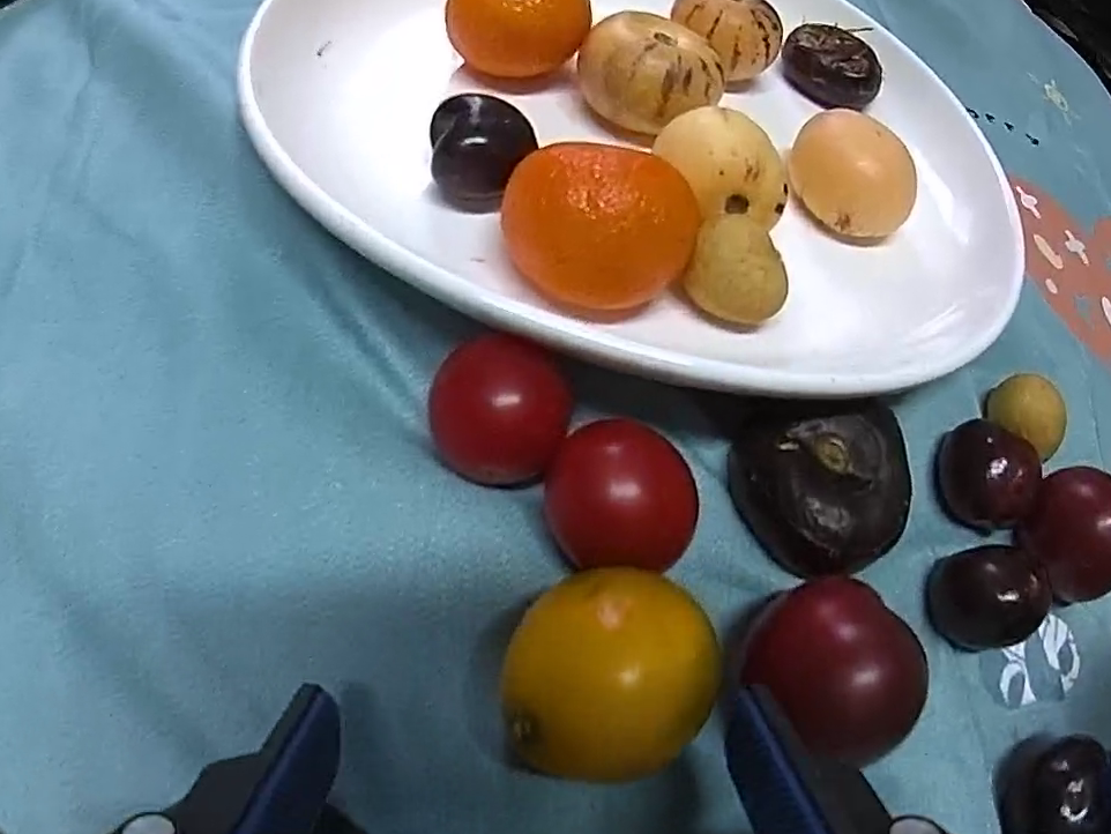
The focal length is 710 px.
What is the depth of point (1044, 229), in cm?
23.7
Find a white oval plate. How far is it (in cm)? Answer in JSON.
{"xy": [345, 113], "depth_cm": 18.3}
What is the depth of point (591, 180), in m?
0.138
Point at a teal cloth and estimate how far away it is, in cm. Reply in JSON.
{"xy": [69, 470], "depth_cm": 13.5}
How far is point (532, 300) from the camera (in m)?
0.159
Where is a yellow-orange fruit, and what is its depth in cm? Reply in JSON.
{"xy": [609, 672], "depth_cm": 10.9}
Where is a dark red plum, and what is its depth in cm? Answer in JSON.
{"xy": [836, 665], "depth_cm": 11.8}
